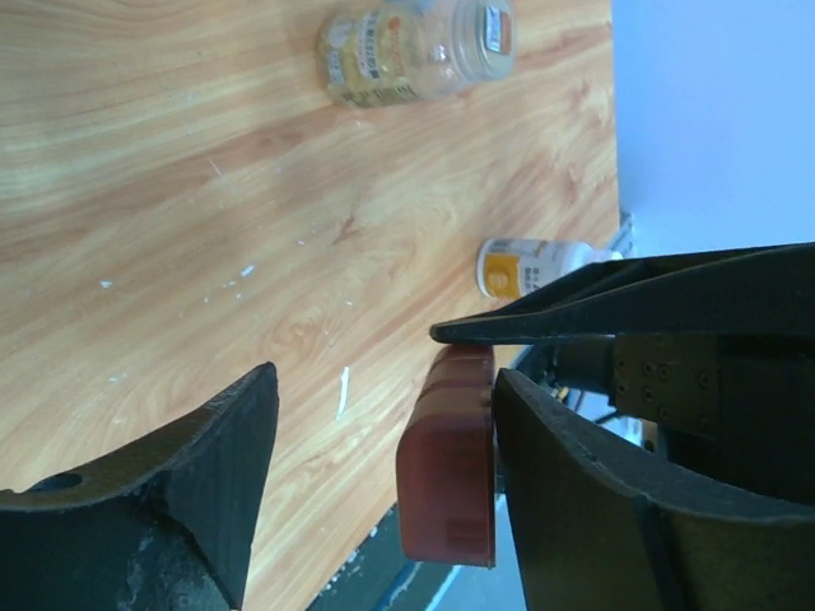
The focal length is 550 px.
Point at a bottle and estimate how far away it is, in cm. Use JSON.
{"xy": [409, 50], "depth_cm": 26.0}
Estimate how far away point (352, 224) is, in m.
0.33
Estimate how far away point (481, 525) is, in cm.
12.6
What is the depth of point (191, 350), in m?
0.26
